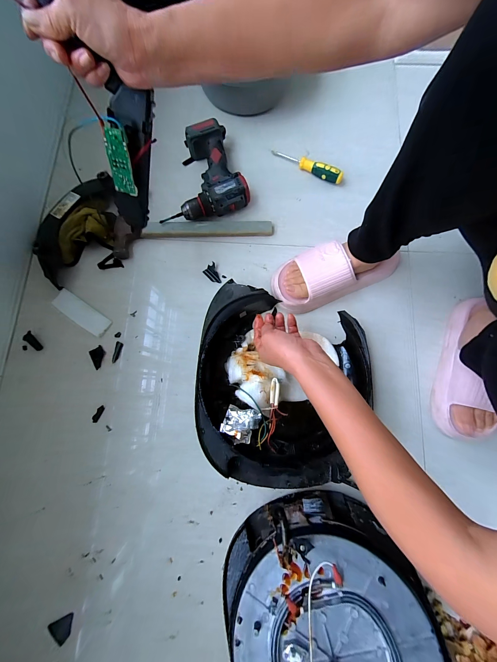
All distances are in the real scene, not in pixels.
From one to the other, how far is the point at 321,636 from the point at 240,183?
743mm

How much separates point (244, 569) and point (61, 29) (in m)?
0.69

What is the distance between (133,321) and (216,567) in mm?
466

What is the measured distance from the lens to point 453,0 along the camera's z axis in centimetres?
19.4

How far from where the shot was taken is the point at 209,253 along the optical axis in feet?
1.80

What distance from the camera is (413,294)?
0.54m

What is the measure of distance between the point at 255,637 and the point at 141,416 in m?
0.36

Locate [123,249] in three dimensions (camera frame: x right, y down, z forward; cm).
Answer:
(-25.6, -16.7, 52.5)

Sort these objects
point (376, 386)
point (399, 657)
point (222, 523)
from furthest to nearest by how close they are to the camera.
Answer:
1. point (376, 386)
2. point (222, 523)
3. point (399, 657)

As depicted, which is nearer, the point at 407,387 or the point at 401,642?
the point at 401,642

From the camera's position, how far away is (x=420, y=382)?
50.3 cm

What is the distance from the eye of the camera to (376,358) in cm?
51.0

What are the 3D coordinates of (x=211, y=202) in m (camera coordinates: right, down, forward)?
(-0.075, -0.263, 0.522)

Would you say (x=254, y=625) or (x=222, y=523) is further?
(x=222, y=523)

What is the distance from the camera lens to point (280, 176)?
0.59m

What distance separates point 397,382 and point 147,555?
54.7cm

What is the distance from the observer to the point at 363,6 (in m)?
0.22

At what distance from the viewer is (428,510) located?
0.22 m

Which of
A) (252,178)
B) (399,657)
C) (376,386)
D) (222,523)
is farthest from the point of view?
(252,178)

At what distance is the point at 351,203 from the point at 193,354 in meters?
0.48

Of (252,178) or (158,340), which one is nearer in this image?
(158,340)

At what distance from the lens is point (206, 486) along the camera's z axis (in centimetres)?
46.4

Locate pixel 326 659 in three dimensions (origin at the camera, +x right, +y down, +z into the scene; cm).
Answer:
(10.2, 42.6, 33.3)
